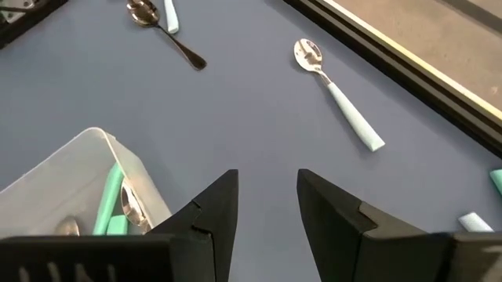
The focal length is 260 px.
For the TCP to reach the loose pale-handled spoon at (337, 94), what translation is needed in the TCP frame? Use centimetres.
8.7 right / 0.4 up / 18.8 forward
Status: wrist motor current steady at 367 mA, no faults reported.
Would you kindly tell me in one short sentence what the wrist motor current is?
The wrist motor current is 367 mA.
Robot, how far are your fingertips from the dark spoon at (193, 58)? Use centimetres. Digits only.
28.2
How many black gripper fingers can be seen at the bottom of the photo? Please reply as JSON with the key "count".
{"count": 2}
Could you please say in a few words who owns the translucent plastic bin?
Sorry, I can't tell.
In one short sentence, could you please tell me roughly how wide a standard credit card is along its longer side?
A standard credit card is about 8.6 centimetres along its longer side.
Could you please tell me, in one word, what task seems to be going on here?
Tidying
